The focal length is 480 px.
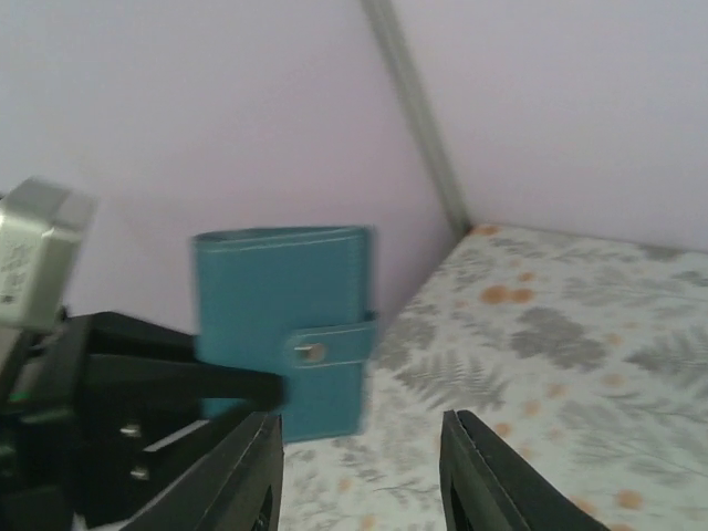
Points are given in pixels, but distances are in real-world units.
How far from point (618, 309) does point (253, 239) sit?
55.0 centimetres

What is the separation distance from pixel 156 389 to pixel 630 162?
2.008 feet

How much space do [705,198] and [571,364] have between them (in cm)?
25.3

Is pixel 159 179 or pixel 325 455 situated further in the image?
pixel 325 455

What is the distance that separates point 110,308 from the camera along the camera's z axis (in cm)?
50.6

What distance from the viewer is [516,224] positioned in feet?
2.618

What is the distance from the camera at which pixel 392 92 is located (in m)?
0.716

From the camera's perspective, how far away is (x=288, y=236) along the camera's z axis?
0.628ft

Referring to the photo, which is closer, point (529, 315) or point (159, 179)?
point (159, 179)

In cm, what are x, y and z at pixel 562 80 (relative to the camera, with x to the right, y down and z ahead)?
(25.3, -22.5, 57.3)

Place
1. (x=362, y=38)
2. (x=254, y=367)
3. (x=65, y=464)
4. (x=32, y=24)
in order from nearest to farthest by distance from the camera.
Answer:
(x=65, y=464)
(x=254, y=367)
(x=32, y=24)
(x=362, y=38)

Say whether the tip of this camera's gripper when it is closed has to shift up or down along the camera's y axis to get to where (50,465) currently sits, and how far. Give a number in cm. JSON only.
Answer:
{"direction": "down", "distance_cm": 3.2}

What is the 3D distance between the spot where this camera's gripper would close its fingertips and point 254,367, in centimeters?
11.9

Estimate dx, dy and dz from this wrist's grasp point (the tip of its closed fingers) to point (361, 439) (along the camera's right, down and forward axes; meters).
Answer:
(0.007, 0.188, 0.510)

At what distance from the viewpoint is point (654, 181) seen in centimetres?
58.3

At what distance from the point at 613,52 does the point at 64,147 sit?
0.575m

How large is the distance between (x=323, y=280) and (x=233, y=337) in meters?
0.044

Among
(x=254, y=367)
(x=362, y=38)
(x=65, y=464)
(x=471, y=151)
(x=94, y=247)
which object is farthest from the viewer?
(x=471, y=151)

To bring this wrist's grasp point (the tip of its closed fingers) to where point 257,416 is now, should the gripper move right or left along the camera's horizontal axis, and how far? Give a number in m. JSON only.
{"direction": "left", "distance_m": 0.021}

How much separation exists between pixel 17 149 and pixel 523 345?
0.593 meters

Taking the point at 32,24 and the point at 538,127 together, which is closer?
the point at 32,24

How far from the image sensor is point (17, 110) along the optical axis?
0.426m

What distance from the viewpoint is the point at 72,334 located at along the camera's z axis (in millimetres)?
189

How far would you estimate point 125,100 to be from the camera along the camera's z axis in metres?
0.482

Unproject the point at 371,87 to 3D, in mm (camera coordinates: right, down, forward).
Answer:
(25, -257, 689)

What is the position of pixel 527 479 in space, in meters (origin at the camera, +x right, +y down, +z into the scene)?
(0.024, 0.029, 0.064)

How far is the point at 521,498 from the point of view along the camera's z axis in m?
0.060
